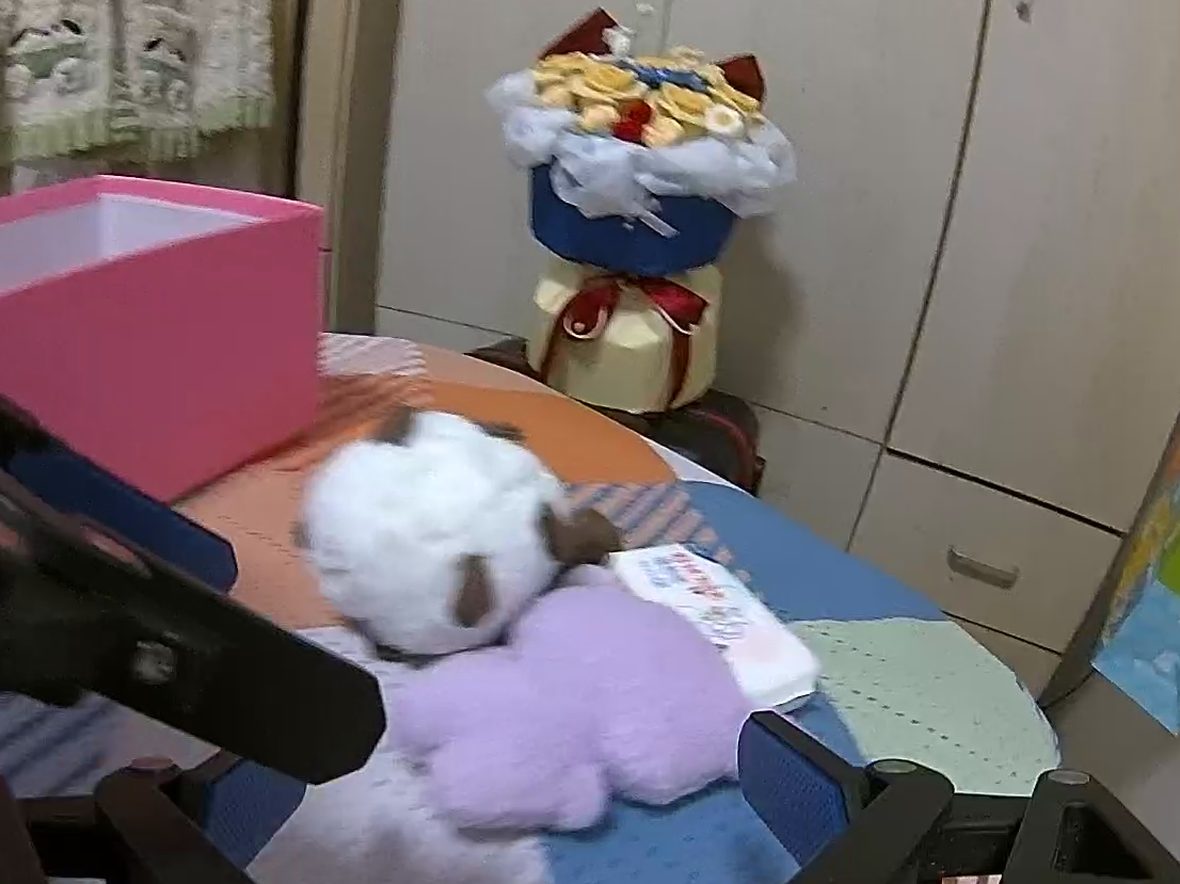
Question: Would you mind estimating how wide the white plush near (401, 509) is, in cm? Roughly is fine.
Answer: About 7 centimetres across.

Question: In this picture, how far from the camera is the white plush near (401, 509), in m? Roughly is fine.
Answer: 0.22 metres or so.

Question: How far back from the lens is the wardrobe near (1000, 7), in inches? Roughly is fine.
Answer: Estimated at 23 inches.

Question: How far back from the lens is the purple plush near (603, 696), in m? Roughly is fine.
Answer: I'd estimate 0.21 metres.

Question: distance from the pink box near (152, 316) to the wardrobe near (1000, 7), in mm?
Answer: Close to 860 millimetres.

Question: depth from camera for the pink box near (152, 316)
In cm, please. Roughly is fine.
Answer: I'd estimate 27 centimetres.

